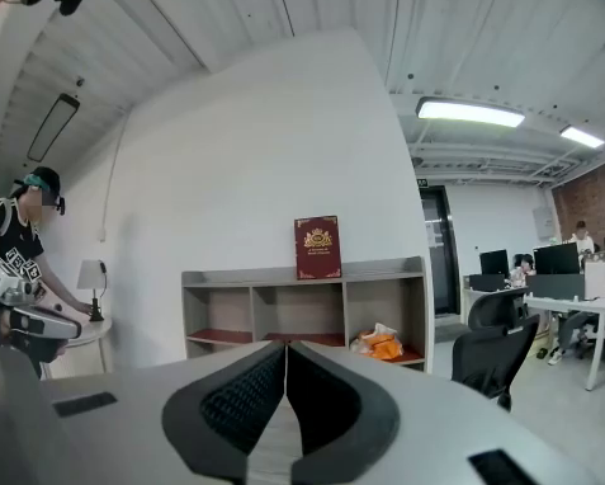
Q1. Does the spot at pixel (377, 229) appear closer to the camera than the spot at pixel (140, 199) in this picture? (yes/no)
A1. yes

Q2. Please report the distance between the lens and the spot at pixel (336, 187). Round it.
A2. approx. 30 in

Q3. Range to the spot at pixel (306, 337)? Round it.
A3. approx. 26 in

